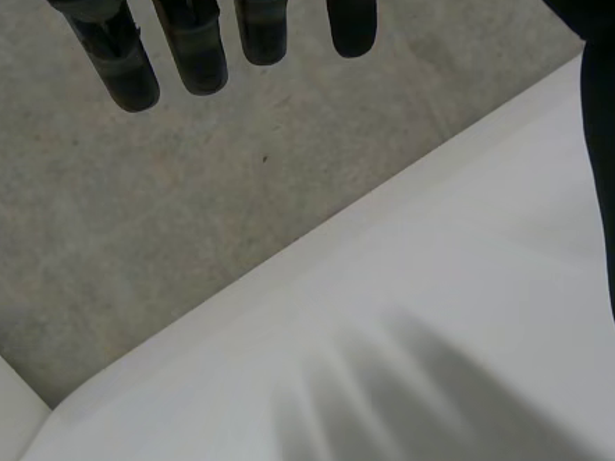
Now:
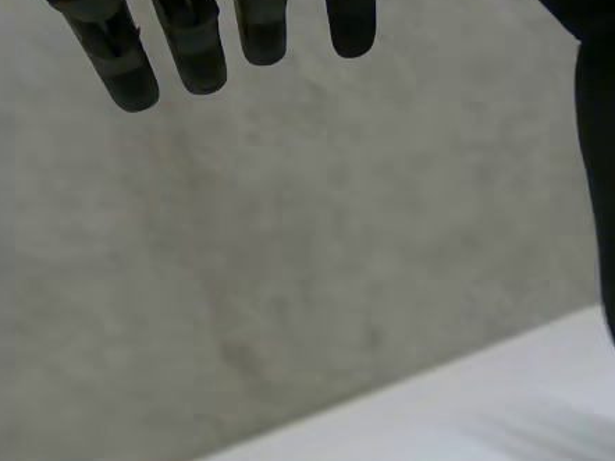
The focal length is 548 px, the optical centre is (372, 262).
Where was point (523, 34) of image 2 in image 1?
out of view
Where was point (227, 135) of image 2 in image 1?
out of view
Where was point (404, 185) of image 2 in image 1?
out of view
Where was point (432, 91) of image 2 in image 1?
out of view
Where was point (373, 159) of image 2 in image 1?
out of view
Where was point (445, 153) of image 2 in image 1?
out of view
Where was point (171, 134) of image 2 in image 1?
out of view
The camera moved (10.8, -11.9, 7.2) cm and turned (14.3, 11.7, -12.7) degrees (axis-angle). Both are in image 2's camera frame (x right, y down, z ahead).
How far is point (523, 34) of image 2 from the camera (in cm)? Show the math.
Same point in image 1: out of view, so can't triangulate
Estimated depth ≈ 79.4 cm
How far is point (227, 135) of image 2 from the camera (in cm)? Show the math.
Same point in image 1: out of view, so can't triangulate
Estimated depth ≈ 61.5 cm
